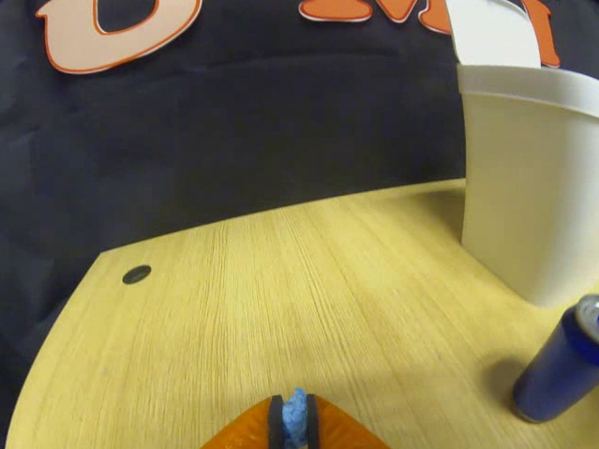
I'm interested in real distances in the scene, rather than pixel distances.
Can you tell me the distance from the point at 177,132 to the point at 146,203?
0.433 feet

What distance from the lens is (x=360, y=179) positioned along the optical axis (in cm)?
42.4

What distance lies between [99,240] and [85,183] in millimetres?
119

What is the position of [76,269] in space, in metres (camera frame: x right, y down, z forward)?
(-0.402, 0.073, 0.428)

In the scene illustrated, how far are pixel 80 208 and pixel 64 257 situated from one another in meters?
0.116

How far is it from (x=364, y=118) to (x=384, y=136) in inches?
1.65

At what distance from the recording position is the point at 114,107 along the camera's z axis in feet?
1.063

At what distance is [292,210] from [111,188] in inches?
11.06

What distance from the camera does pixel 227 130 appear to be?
373mm

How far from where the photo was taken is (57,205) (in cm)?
37.8

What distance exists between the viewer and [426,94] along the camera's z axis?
0.368 meters

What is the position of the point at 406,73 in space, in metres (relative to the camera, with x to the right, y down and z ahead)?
(0.143, -0.241, 0.346)

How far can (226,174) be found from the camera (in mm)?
402

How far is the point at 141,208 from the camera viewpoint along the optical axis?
415mm

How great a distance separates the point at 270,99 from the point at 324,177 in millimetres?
143

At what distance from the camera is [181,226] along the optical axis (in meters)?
0.441

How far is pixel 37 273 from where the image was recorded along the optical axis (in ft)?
1.286

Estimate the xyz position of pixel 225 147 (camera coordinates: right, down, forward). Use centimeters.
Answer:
(-9.7, -11.9, 38.2)
